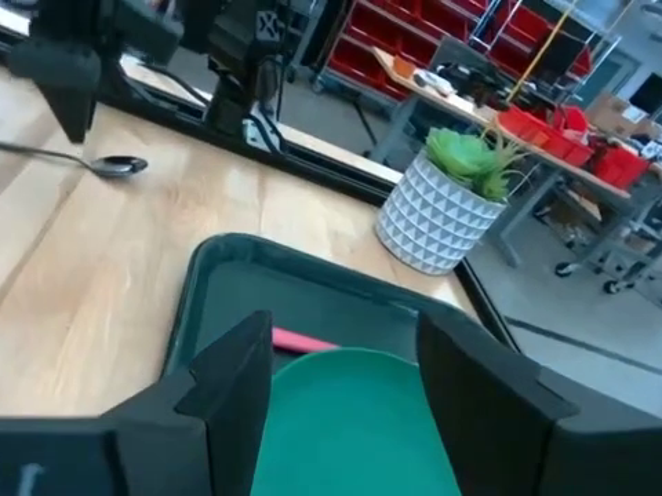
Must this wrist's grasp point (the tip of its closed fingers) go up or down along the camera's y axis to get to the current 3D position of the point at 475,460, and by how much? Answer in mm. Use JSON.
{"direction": "down", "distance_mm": 18}

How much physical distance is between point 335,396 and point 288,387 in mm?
49

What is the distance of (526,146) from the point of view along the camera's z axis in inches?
98.04

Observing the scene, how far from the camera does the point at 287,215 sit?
0.548 metres

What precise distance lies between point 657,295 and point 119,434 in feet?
16.815

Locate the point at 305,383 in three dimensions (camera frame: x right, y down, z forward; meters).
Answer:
(-0.019, 0.096, 0.315)

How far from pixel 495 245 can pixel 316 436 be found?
321.3 centimetres

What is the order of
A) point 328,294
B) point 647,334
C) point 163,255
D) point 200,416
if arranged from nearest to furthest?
point 200,416 → point 163,255 → point 328,294 → point 647,334

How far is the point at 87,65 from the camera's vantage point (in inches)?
12.39

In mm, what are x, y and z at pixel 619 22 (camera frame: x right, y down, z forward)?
(2819, -2210, 4571)

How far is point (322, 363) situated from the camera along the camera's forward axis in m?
0.326

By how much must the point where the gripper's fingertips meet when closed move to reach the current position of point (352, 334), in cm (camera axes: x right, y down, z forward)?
(1.7, 6.3, 31.9)

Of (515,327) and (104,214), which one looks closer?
(104,214)

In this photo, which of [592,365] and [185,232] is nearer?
[185,232]

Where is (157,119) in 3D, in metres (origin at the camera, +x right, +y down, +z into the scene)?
(-0.226, -0.168, 0.567)

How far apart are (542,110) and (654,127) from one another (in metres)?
0.921

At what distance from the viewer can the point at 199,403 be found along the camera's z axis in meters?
0.061

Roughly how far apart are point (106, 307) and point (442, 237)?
0.394 m

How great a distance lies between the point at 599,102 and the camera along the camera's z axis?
11.277 feet

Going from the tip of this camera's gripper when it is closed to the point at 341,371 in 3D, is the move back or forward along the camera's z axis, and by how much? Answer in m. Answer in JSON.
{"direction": "forward", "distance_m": 0.230}

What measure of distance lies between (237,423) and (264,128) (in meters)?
0.588

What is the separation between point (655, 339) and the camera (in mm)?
3367

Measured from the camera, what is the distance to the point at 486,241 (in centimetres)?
330.5

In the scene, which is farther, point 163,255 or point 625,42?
point 625,42

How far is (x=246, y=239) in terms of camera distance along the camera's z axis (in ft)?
1.412

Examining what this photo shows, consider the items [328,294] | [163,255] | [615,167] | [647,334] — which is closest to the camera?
[163,255]

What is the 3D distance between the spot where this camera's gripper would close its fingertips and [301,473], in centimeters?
21.4
